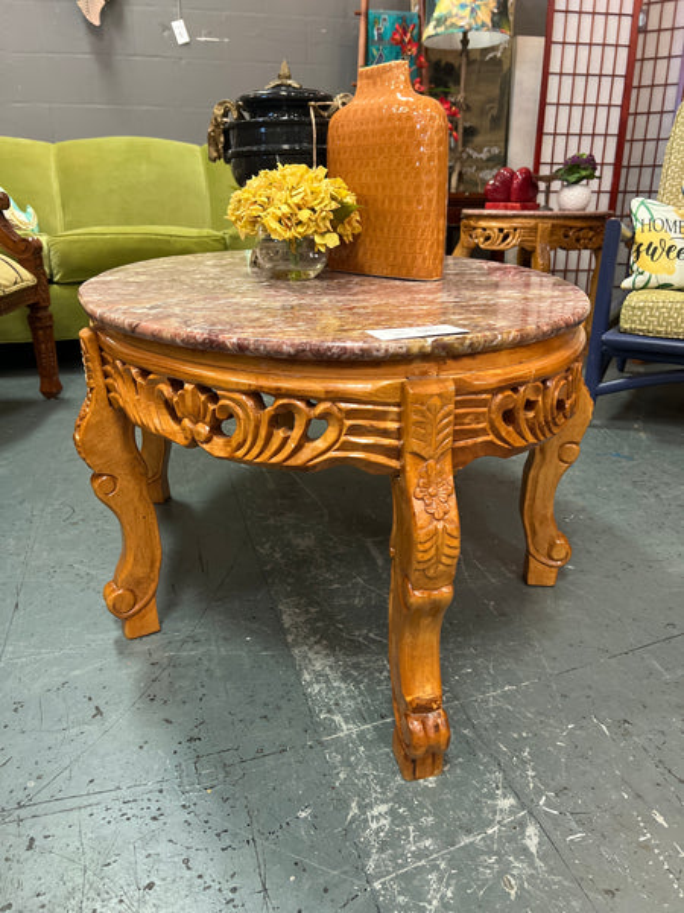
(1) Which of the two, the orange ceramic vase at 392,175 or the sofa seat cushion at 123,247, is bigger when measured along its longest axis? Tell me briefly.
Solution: That's the sofa seat cushion.
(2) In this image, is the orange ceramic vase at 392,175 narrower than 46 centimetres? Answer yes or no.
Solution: yes
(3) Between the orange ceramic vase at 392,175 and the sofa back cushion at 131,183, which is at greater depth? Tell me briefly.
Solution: That would be the sofa back cushion.
